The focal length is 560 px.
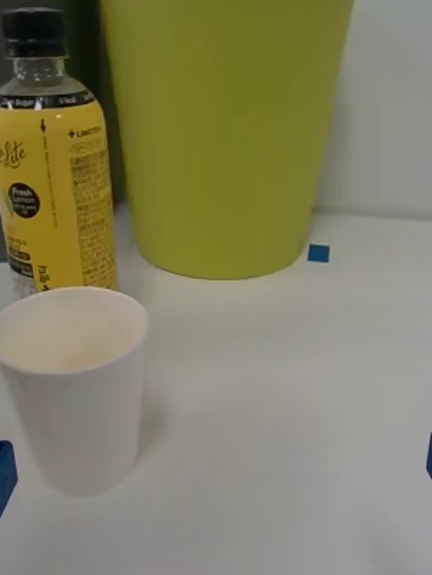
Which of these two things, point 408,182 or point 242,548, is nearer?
point 242,548

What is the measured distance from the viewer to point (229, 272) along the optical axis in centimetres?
46.5

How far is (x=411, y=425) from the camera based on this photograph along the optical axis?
31.8 cm

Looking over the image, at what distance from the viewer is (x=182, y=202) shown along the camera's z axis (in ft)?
1.42

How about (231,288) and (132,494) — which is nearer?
(132,494)

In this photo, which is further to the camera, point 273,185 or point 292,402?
point 273,185

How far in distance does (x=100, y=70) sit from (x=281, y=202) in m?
0.20

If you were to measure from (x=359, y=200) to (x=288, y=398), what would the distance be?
0.32 meters

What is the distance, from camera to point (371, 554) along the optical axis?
24.6 centimetres

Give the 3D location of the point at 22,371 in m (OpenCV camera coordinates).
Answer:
(-0.077, 0.033, 0.224)

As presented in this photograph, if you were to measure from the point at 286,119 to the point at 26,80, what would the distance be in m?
0.19

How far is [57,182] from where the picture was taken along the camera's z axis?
0.956 feet

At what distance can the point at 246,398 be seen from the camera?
0.34 meters

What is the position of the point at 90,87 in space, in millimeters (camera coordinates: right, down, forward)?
(-107, -171, 479)

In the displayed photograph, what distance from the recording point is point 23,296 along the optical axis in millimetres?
329

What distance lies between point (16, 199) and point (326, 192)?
0.38 metres

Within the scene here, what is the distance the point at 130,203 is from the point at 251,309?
148mm

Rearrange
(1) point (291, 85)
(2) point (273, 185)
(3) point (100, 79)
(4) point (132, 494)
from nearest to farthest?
(4) point (132, 494) → (1) point (291, 85) → (2) point (273, 185) → (3) point (100, 79)

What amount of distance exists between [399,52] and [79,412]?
0.45 meters

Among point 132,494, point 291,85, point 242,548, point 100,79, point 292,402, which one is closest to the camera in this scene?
point 242,548

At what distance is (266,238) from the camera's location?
1.497 feet

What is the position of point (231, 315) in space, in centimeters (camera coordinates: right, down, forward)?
(1.1, 2.1, 42.1)

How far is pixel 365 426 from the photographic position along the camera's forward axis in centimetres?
31.7
